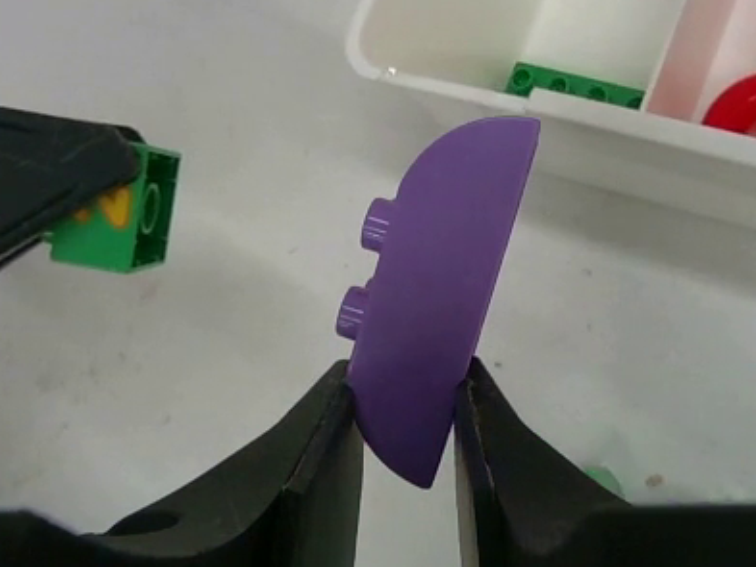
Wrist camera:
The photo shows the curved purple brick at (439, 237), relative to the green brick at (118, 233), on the right.
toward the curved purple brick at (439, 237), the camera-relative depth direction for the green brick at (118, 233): closer
